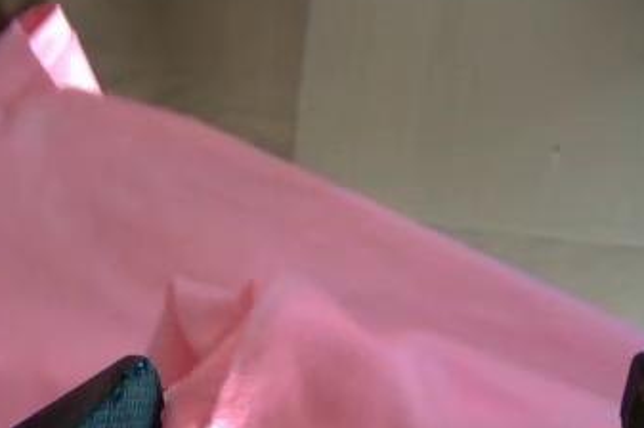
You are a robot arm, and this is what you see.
How far do the fingertips need to slide left or right to match up with the pink fabric at [39, 232]? Answer: Left by 0.106 m.
Tell me how much farther the gripper must advance to line up with the pink fabric at [39, 232]. Answer: 0.093 m.
